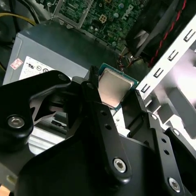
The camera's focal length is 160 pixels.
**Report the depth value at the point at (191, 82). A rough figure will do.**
~36 cm

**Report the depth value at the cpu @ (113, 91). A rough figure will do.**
~16 cm

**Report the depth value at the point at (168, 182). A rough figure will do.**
~7 cm

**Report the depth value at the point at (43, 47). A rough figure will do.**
~17 cm

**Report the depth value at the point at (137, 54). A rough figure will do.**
~17 cm

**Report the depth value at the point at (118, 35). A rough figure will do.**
~30 cm

